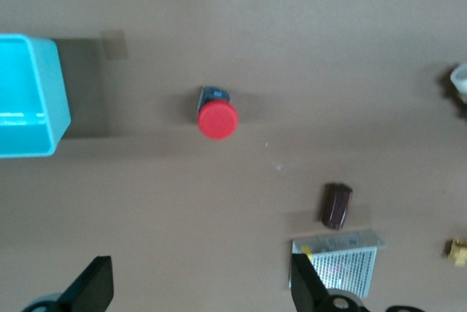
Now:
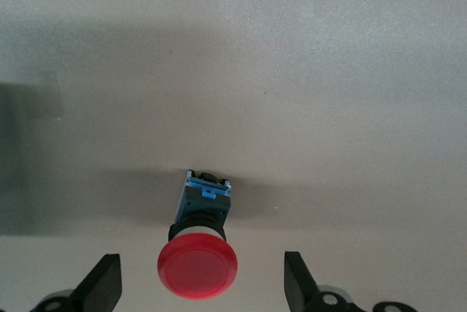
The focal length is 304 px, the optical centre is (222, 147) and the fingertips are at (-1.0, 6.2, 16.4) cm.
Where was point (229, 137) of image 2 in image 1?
[226, 64]
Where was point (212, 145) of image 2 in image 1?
[216, 69]
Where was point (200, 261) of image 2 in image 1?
[219, 113]
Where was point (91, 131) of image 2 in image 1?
[145, 66]
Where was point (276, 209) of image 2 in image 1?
[257, 108]
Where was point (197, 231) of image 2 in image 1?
[216, 102]
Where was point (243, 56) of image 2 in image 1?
[230, 15]
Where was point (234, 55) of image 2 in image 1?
[226, 14]
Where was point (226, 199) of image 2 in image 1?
[227, 97]
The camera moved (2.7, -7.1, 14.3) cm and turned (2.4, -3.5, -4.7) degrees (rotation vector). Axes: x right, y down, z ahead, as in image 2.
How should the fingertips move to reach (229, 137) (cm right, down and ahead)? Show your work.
Match in image 1: (226, 64)
Lens distortion: small
With the camera's turn undone = (226, 64) rotated by (-2.4, 3.5, 4.7) degrees = (251, 79)
Shift in y = 79 − 137 = -58 px
Pixels from centre = 79 − 147 = -68 px
Depth = (focal length × move down − pixels from centre × move ahead) / shift = (304 × (-7.1) − (-68) × 14.3) / (-58) = (-2158.4 − (-972.4)) / (-58) = -1186 / (-58) = 20.4 cm
Right of the camera = (x − centre x) × depth / focal length = (229 − 222) × 20.4 / 304 = 0.5 cm
Down from the camera = (y − centre y) × depth / focal length = (137 − 147) × 20.4 / 304 = -0.7 cm
Offset = (right, down, depth) − fingertips = (0.5, -0.7, 20.4) − (-1.0, 6.2, 16.4) = (1.5, -6.9, 4.0) cm
Between the fingers? no
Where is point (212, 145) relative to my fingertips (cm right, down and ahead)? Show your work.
Match in image 1: (216, 69)
Lens distortion: small
With the camera's turn undone = (216, 69) rotated by (-2.4, 3.5, 4.7) degrees = (240, 83)
Shift in y = 83 − 145 = -62 px
Pixels from centre = 83 − 147 = -64 px
Depth = (focal length × move down − pixels from centre × move ahead) / shift = (304 × (-7.1) − (-64) × 14.3) / (-62) = (-2158.4 − (-915.2)) / (-62) = -1243.2 / (-62) = 20.1 cm
Right of the camera = (x − centre x) × depth / focal length = (212 − 222) × 20.1 / 304 = -0.7 cm
Down from the camera = (y − centre y) × depth / focal length = (145 − 147) × 20.1 / 304 = -0.1 cm
Offset = (right, down, depth) − fingertips = (-0.7, -0.1, 20.1) − (-1.0, 6.2, 16.4) = (0.3, -6.3, 3.7) cm
Between the fingers? no
